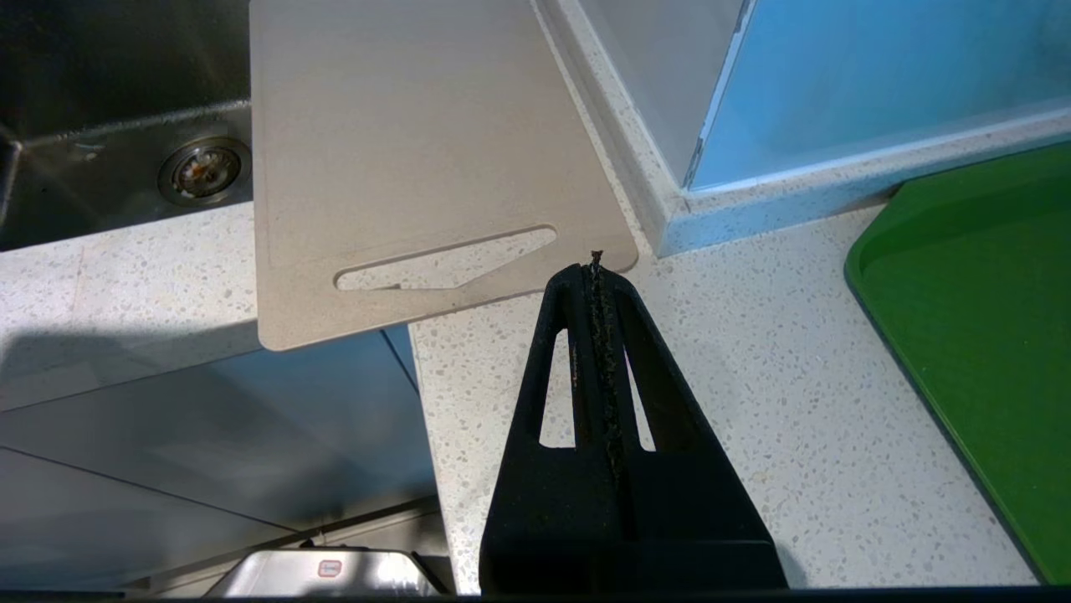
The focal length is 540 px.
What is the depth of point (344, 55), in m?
0.448
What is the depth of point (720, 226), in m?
0.338
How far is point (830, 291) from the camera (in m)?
0.337
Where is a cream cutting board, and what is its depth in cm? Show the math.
Location: (425, 153)
Opposite edges: (254, 175), (600, 163)
Size in the image = √((600 - 254)² + (175 - 163)²) = 346 px
Physical size ≈ 25.3 cm
Distance = focal length · physical size / size in the image = 540 · 25.3 / 346 = 39.5 cm
